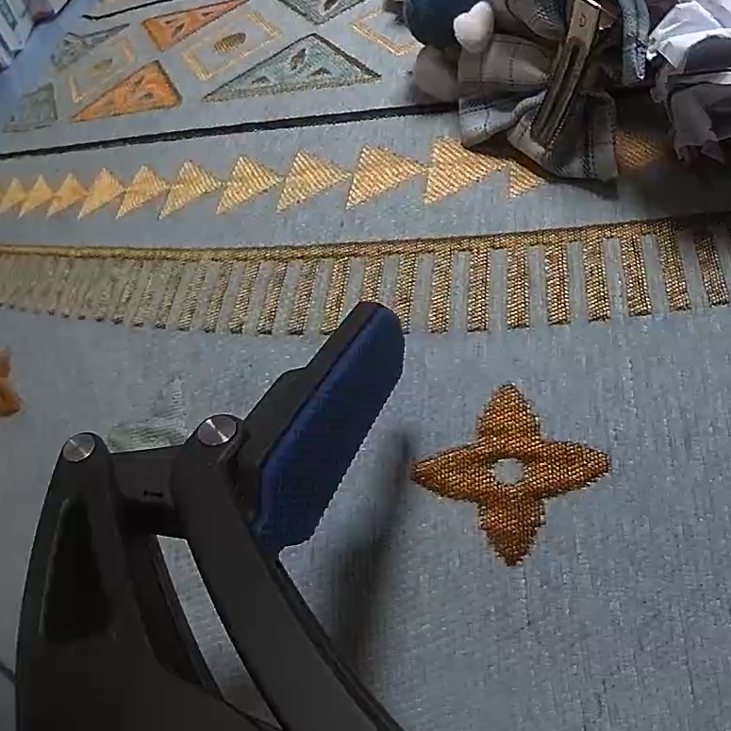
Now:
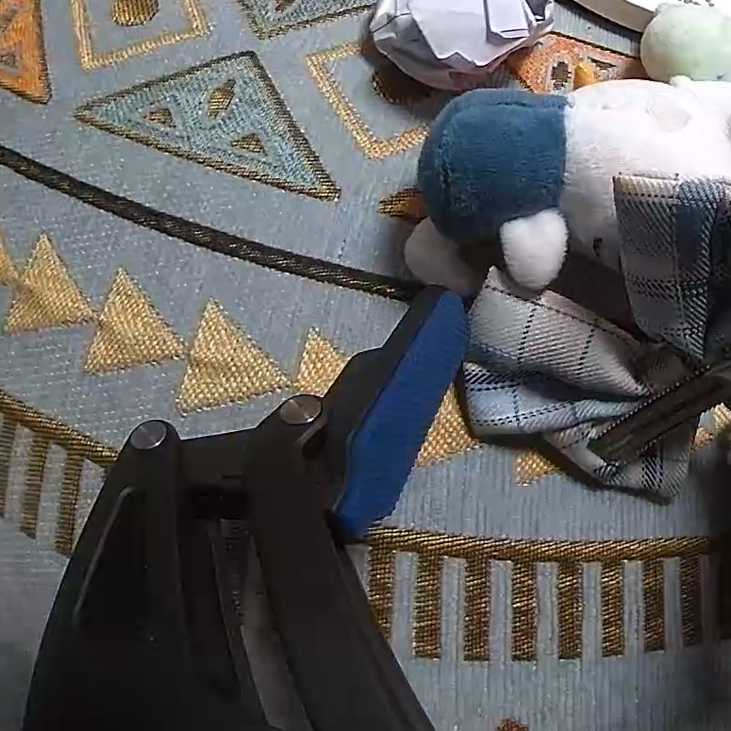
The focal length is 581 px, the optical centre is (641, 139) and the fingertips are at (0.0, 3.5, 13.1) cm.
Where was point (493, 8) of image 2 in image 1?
out of view
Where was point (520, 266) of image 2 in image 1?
[469, 35]
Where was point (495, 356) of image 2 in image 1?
[470, 96]
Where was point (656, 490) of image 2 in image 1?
[594, 175]
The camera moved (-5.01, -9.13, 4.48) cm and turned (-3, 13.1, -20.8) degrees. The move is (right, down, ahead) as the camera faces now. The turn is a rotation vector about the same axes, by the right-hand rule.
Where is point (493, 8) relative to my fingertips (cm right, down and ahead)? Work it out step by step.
Match in image 1: out of view, so can't triangulate
Depth ≈ 15.0 cm
Right of the camera ≈ -4.0 cm
Down from the camera ≈ -3.5 cm
Offset = (right, down, depth) - fingertips = (-4.0, -3.5, 15.0) - (0.0, 3.5, 13.1) = (-4.0, -7.0, 1.9) cm
Between the fingers? no
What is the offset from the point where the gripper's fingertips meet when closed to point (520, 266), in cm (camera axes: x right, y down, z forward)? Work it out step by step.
Match in image 1: (469, 35)
Lens distortion: small
Without the rotation = (469, 35) rotated by (3, -13.1, 20.8) degrees = (372, -93)
Parallax in y = -93 - 266 = -359 px
Pixels from centre = -93 - 139 = -232 px
Depth = (focal length * move down - pixels from centre * move ahead) / parallax = (581 * (-9.13) - (-232) * 4.48) / (-359) = (-5304.53 - (-1039.36)) / (-359) = -4265.17 / (-359) = 11.9 cm
Right of the camera ≈ -2.6 cm
Down from the camera ≈ 2.7 cm
Offset = (right, down, depth) - fingertips = (-2.6, 2.7, 11.9) - (0.0, 3.5, 13.1) = (-2.6, -0.8, -1.2) cm
Between the fingers? maybe
